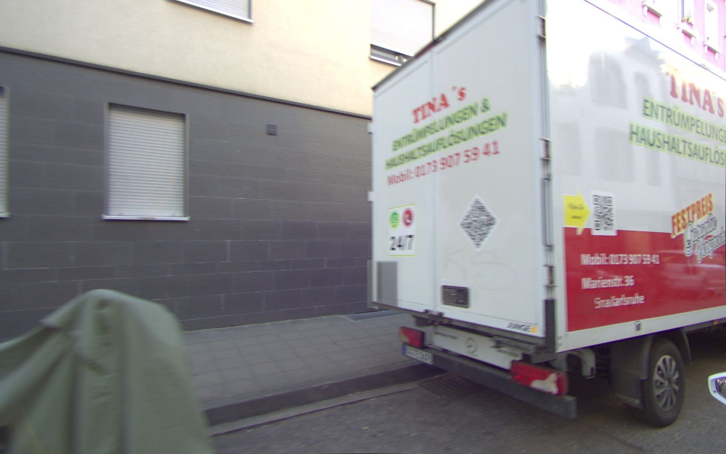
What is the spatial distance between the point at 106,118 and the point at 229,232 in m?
2.01

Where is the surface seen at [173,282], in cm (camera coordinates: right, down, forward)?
(-258, 68, 500)

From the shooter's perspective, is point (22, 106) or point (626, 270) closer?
point (626, 270)

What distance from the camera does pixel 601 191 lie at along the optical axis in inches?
102

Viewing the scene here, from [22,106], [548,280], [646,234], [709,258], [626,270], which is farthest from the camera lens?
[22,106]

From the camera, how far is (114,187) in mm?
4766

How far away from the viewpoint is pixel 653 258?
9.46 ft

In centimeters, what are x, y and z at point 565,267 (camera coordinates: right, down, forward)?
(125, 23, 234)

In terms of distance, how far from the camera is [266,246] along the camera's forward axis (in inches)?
223

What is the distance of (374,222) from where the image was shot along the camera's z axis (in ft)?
13.1

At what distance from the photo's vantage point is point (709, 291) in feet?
11.1

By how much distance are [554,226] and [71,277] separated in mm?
5191

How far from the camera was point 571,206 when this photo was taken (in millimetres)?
2396

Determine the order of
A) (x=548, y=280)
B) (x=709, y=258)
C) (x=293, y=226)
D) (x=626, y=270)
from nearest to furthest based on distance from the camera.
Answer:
1. (x=548, y=280)
2. (x=626, y=270)
3. (x=709, y=258)
4. (x=293, y=226)

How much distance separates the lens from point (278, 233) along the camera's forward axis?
5.73 metres

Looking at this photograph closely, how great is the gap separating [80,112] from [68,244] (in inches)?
60.5

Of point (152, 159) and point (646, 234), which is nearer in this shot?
point (646, 234)

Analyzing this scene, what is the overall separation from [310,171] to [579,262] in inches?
174

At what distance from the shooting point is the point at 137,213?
490cm

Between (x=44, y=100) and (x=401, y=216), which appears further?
(x=44, y=100)

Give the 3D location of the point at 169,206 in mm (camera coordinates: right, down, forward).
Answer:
(-2680, -299, 5079)

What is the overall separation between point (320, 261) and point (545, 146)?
14.2 ft

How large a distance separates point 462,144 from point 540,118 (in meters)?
0.65
